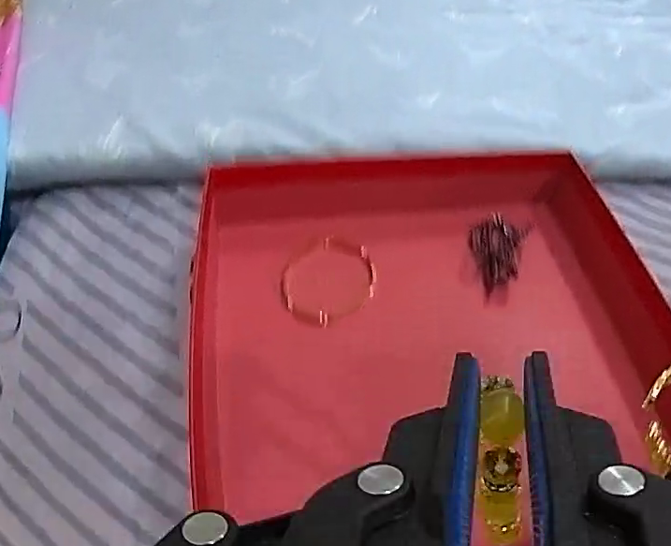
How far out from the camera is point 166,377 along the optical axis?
0.989 feet

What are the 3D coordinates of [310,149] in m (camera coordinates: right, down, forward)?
(-0.018, -0.080, 0.374)

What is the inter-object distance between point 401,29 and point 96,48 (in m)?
0.280

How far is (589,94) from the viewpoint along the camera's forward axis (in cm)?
43.2

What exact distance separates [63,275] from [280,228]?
0.149 m

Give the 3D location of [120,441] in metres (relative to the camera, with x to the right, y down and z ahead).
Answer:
(-0.115, 0.085, 0.275)

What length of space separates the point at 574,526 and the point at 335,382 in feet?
0.761

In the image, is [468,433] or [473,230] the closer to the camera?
[468,433]

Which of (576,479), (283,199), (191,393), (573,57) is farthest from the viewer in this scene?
(573,57)

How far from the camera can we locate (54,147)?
372mm

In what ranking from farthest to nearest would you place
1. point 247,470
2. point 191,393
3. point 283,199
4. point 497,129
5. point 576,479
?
1. point 497,129
2. point 283,199
3. point 247,470
4. point 191,393
5. point 576,479

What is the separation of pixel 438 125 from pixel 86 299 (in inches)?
10.45

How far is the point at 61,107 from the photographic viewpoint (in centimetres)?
39.5

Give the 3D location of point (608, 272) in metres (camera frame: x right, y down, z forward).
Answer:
(0.163, 0.001, 0.318)

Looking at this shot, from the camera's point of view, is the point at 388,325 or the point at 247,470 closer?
the point at 247,470

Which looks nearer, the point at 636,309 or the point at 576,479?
the point at 576,479

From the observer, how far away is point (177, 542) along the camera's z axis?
0.071 m

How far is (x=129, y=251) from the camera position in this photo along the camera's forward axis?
360mm

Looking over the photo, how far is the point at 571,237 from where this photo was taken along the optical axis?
1.173 feet

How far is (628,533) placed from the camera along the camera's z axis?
2.55 inches

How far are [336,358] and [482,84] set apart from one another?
26.0cm

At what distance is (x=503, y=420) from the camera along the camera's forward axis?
117mm

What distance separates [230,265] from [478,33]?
0.326m
